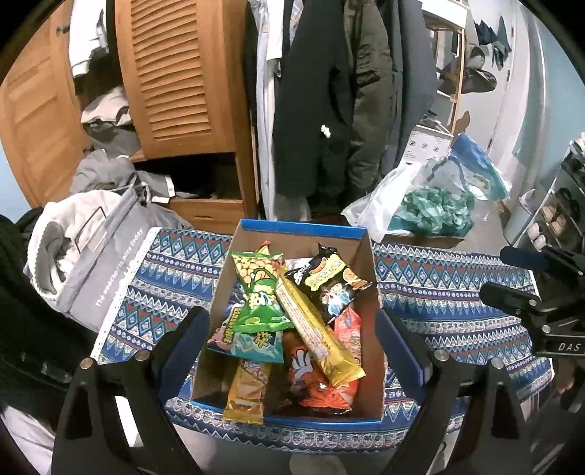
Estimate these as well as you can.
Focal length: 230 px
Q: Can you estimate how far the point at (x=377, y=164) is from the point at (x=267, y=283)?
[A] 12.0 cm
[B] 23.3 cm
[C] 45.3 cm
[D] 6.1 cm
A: C
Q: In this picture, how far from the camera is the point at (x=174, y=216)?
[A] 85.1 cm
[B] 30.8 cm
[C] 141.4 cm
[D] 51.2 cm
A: A
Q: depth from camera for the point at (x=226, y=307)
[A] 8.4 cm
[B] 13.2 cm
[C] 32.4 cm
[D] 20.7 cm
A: C
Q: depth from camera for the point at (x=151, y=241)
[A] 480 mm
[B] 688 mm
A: A
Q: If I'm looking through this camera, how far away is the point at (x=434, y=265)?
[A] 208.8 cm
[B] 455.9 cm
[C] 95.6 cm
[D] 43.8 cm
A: D
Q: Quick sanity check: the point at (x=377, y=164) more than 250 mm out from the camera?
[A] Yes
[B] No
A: A
